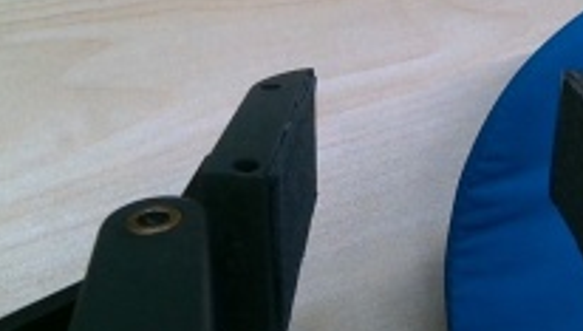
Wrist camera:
What's the camera depth reading for the spot at pixel (352, 94)?
[a] 0.162 m [b] 0.081 m [c] 0.057 m [d] 0.114 m

[a]

Need depth of the spot at pixel (474, 24) from the camera.
[a] 0.058 m [b] 0.173 m [c] 0.100 m

[b]

Checking: how far is the spot at pixel (341, 267) from my camera right now?
[a] 0.885 m [b] 0.141 m [c] 0.480 m [d] 0.260 m

[b]

Estimate the camera's range to the spot at pixel (35, 151).
[a] 0.074 m [b] 0.157 m [c] 0.108 m [d] 0.228 m

[b]

the depth at the spot at pixel (213, 49)?
[a] 0.170 m [b] 0.242 m

[a]

Give me the range from the camera to the spot at pixel (352, 66).
[a] 0.166 m [b] 0.308 m

[a]

